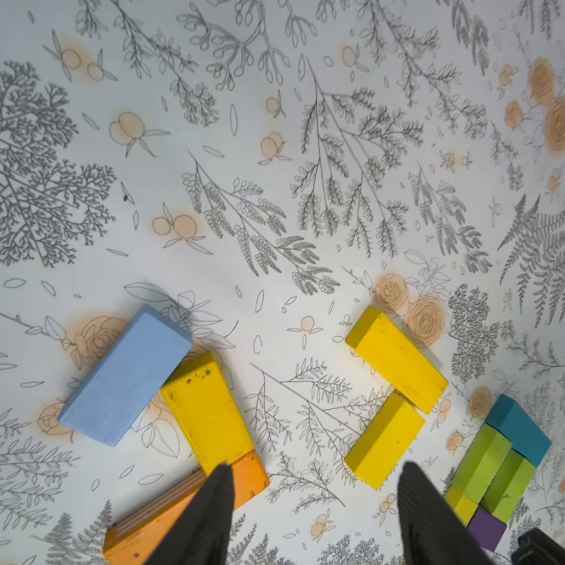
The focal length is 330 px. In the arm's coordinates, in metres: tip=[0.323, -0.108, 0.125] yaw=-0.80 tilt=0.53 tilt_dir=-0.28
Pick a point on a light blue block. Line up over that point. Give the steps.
Light blue block: pixel (115, 392)
Spot straight below the gripper: (224, 347)
Error right in the picture ≈ -0.054 m
Error up in the picture ≈ -0.007 m
Picture right, in the arm's axes = (cos(yaw), sin(yaw)) = (cos(-0.80), sin(-0.80)) = (0.697, -0.717)
Picture up, in the arm's axes = (-sin(yaw), cos(yaw)) = (0.717, 0.697)
Move = error right × picture right + error up × picture up = -0.054 × (0.697, -0.717) + (-0.007) × (0.717, 0.697) = (-0.043, 0.034) m
Target = tip + move = (0.323, -0.108) + (-0.043, 0.034) = (0.280, -0.074) m
Length of the move = √((-0.043)² + 0.034²) = 0.055 m
Lined up before moving (within 0.02 m)? 0.055 ≥ 0.02, so no
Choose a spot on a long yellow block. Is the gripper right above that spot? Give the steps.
Long yellow block: pixel (196, 392)
Spot straight below the gripper: (224, 347)
Error right in the picture ≈ -0.018 m
Error up in the picture ≈ -0.016 m
Picture right, in the arm's axes = (cos(yaw), sin(yaw)) = (cos(-0.80), sin(-0.80)) = (0.697, -0.717)
Picture up, in the arm's axes = (-sin(yaw), cos(yaw)) = (0.717, 0.697)
Move = error right × picture right + error up × picture up = -0.018 × (0.697, -0.717) + (-0.016) × (0.717, 0.697) = (-0.024, 0.002) m
Target = tip + move = (0.323, -0.108) + (-0.024, 0.002) = (0.299, -0.106) m
Length of the move = √((-0.024)² + 0.002²) = 0.024 m
Lined up (within 0.02 m)? 0.024 ≥ 0.02, so no
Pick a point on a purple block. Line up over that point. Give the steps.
Purple block: pixel (487, 527)
Spot straight below the gripper: (224, 347)
Error right in the picture ≈ 0.229 m
Error up in the picture ≈ -0.201 m
Picture right, in the arm's axes = (cos(yaw), sin(yaw)) = (cos(-0.80), sin(-0.80)) = (0.697, -0.717)
Picture up, in the arm's axes = (-sin(yaw), cos(yaw)) = (0.717, 0.697)
Move = error right × picture right + error up × picture up = 0.229 × (0.697, -0.717) + (-0.201) × (0.717, 0.697) = (0.015, -0.304) m
Target = tip + move = (0.323, -0.108) + (0.015, -0.304) = (0.338, -0.412) m
Length of the move = √(0.015² + (-0.304)²) = 0.304 m
Lined up before moving (within 0.02 m)? 0.304 ≥ 0.02, so no
